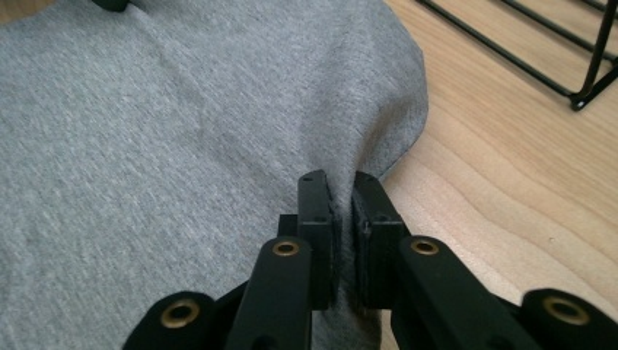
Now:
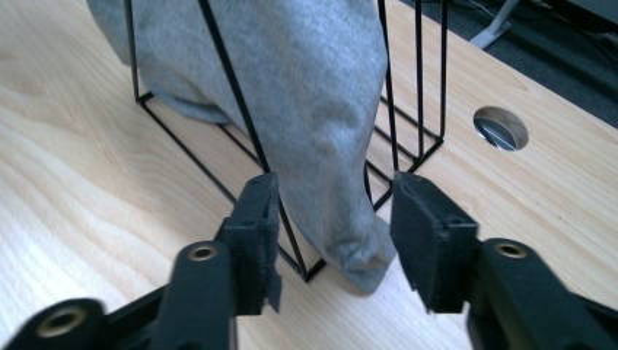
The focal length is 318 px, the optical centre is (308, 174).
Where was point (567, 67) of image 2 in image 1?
out of view
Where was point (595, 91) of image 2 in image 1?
out of view
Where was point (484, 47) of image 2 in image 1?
out of view
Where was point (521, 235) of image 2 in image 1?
out of view
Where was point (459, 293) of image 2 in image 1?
on the gripper
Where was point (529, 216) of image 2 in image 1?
out of view
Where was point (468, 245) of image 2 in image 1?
on the gripper
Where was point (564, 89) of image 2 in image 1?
out of view
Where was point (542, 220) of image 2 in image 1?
out of view
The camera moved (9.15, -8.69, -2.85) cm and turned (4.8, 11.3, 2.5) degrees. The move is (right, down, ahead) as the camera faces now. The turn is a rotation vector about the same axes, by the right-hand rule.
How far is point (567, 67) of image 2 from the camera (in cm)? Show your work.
Match in image 1: out of view, so can't triangulate
Depth by eye ≈ 139.4 cm
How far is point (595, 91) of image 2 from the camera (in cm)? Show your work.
Match in image 1: out of view, so can't triangulate
Depth by eye ≈ 133.0 cm
